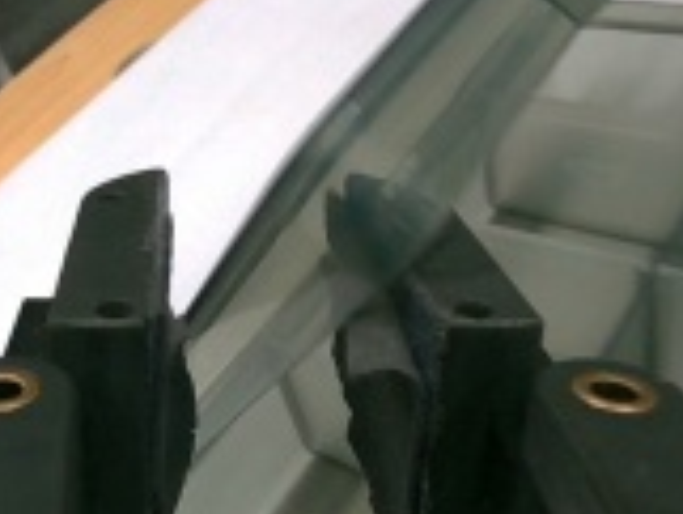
Operator: Report the depth value at pixel (x=53, y=155). No need to be exact.
Robot: 36 cm
Operator: Guess how far pixel (x=621, y=503) is from the lens. No need to be exact.
Robot: 6 cm
Operator: For this image, determine the depth of pixel (x=265, y=146). No need to be exact.
Robot: 34 cm
Operator: Range to pixel (x=409, y=473)? No need to be exact.
Robot: 8 cm
Operator: Out of pixel (x=303, y=465) and pixel (x=48, y=14), which is closer in?
Robot: Pixel (x=303, y=465)
Operator: Can you tell how far pixel (x=23, y=104) is from the camera? No need to be exact.
Robot: 45 cm
